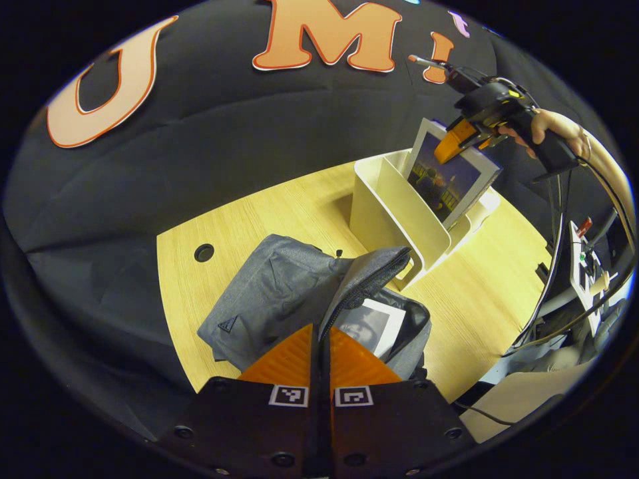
How far apart are the spot at <273, 209> and the bookshelf at <403, 213> in real space, point to point? Use centimetres. Tell me briefly. -> Somewhere around 33.5 cm.
Report the point-to-point distance between the spot at <290, 187> and the schoolbag at <283, 299>. Use centimetres. Tell me briefly. -> They're about 38.6 cm apart.
Tell me which of the spot at <317, 312> and the bookshelf at <403, 213> sits nearer to the lens. Tell me briefly. -> The spot at <317, 312> is closer to the camera.
Along the viewing direction, how far away is the spot at <347, 191>? Use centimetres. Tell me briefly. -> Close to 60.4 cm.
The schoolbag at <283, 299> and the spot at <296, 138>: how much farther off is the second one? Use centimetres. Tell me briefly. -> 9.6 cm.
Do you think the spot at <281, 145> or the spot at <433, 110> is closer to the camera? Tell me briefly. -> Should be the spot at <281, 145>.
What is the depth value of the spot at <290, 187>? Use centimetres. Tell me briefly. -> About 61.4 cm.
